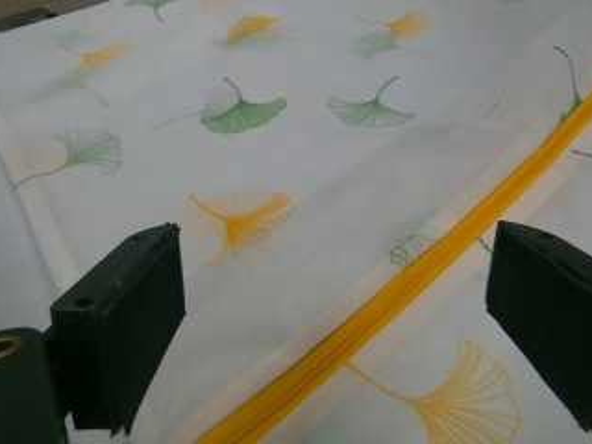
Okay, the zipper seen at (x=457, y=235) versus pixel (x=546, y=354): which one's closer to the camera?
Pixel (x=546, y=354).
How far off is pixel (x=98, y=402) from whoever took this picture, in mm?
64 mm.
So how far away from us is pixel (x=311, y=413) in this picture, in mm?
138 mm.
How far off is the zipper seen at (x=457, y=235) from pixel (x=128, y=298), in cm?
15.4 cm.
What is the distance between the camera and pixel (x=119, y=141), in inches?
9.6 in.
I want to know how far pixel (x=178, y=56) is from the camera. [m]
0.311 m.
